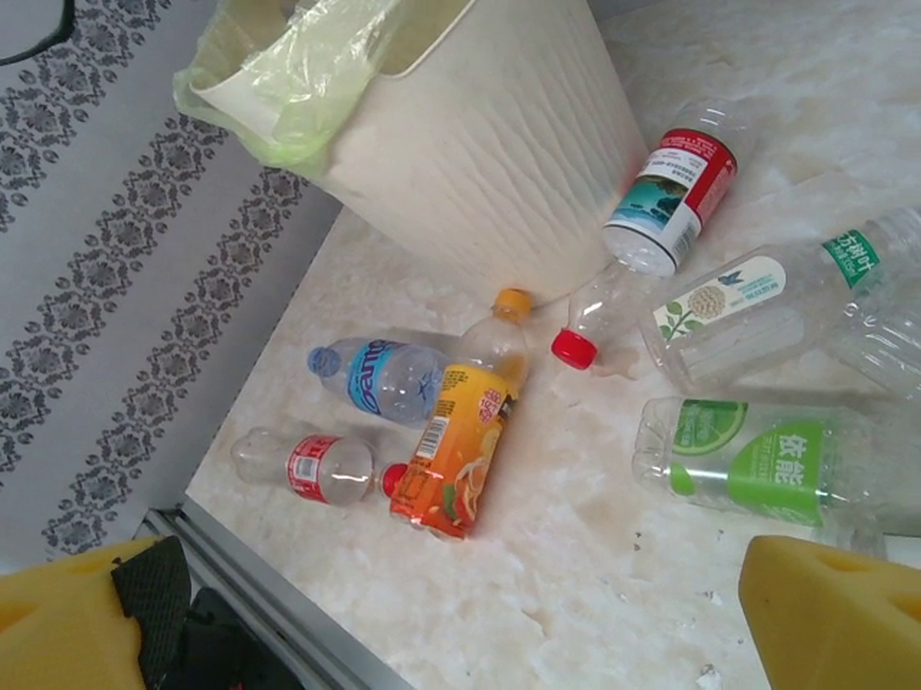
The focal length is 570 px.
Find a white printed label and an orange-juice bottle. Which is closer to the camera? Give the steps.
White printed label: pixel (756, 281), depth ≈ 33.2 cm
Orange-juice bottle: pixel (442, 482), depth ≈ 40.5 cm
Comparison: 33.2 < 40.5
Closer: white printed label
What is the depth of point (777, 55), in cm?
47.8
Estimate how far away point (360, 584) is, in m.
0.483
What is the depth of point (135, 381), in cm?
73.2
